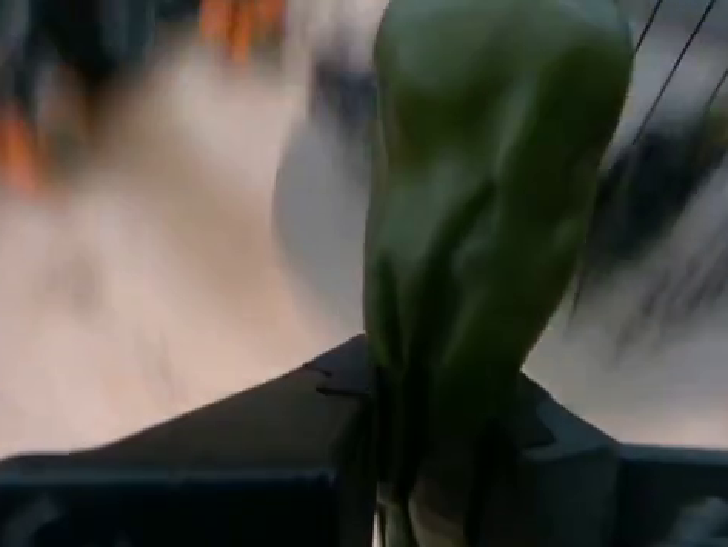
Judging by eye, the green cucumber seen at (490, 197) is 6.7 centimetres from the camera.
In this image, the spot at pixel (85, 63) is behind the spot at pixel (496, 328) by roughly 38.3 centimetres.
Judging by eye, the spot at pixel (454, 253) is 7.0 centimetres from the camera.
Measured point to point, the spot at pixel (85, 63) and the spot at pixel (496, 328) are 51.2 centimetres apart.
